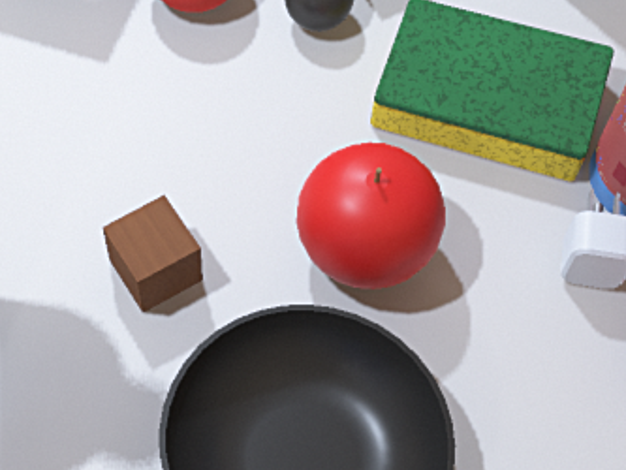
**Question:** Camera distance of the surface at (179, 444)?
**Answer:** About 57.1 cm.

**Question:** Any idea how far the bowl @ (307, 446) is from the sponge @ (493, 89)?
**Answer:** About 21.8 cm.

**Question:** Give me the range from the camera to the surface at (202, 299).
**Answer:** About 63.1 cm.

**Question:** Where along the depth axis is the bowl @ (307, 446), counting from the camera?
**Answer:** About 59.3 cm.

**Question:** Please report the distance between the lens and the sponge @ (493, 89).
**Answer:** About 66.8 cm.

